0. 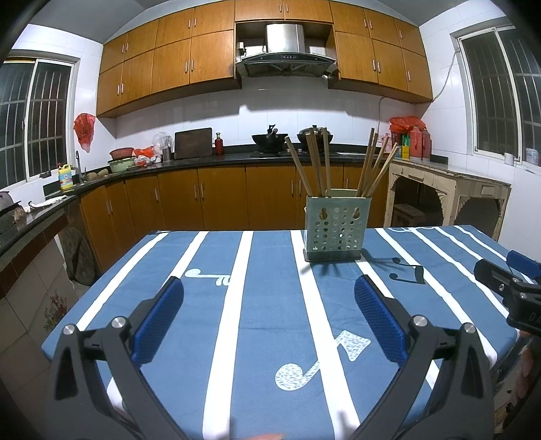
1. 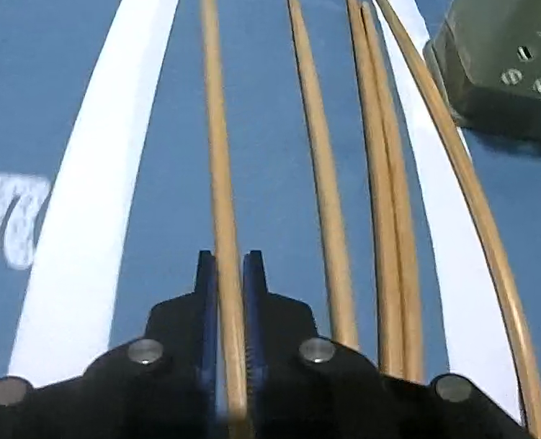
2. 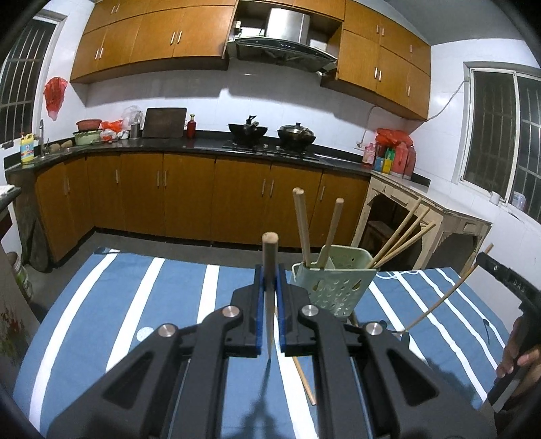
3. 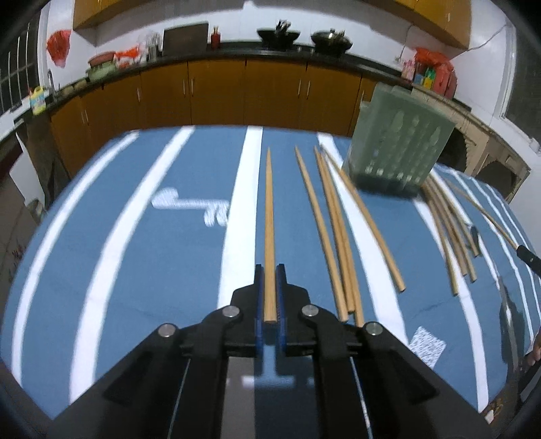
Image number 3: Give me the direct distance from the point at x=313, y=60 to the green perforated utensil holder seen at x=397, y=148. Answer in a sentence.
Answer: My estimate is 3.9 feet.
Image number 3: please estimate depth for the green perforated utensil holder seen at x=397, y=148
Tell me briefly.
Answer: 0.7 feet from the camera.
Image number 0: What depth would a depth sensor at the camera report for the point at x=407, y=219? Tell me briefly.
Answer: 4.1 feet, roughly.
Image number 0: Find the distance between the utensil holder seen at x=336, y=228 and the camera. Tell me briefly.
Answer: Somewhere near 1.3 feet.
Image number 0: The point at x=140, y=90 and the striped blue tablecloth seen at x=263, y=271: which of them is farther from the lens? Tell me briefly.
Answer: Looks like the point at x=140, y=90.
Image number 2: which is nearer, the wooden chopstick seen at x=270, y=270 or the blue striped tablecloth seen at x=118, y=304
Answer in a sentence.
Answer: The wooden chopstick is closer.
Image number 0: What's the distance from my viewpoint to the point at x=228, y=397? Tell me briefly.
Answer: 0.5 feet, roughly.
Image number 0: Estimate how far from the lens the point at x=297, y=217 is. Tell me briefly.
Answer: Somewhere near 5.4 feet.
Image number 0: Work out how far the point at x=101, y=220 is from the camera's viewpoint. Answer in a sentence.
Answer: It's roughly 4.0 feet from the lens.
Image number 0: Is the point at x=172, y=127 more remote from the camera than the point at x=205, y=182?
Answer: yep
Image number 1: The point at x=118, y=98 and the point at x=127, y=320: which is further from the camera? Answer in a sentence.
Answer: The point at x=118, y=98 lies farther out.
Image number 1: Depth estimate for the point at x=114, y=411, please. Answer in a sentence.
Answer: I'd say 0.2 feet.
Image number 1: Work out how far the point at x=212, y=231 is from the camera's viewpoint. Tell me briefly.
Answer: Depth: 0.5 feet.
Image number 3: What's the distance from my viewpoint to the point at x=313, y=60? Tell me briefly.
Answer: Close to 3.2 feet.
